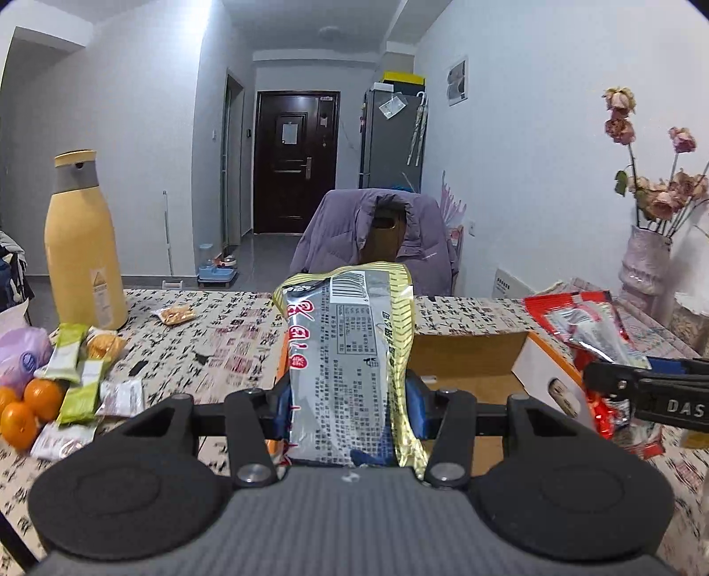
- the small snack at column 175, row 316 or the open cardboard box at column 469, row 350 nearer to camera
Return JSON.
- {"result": "open cardboard box"}
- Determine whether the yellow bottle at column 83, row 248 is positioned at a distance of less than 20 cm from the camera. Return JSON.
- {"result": false}
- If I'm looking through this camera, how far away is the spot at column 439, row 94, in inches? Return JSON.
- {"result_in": 89.5}
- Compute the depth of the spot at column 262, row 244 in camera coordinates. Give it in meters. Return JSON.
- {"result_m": 3.996}
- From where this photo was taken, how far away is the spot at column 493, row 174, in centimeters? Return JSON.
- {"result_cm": 158.0}
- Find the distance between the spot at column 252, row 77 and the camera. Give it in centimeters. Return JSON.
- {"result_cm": 363.5}
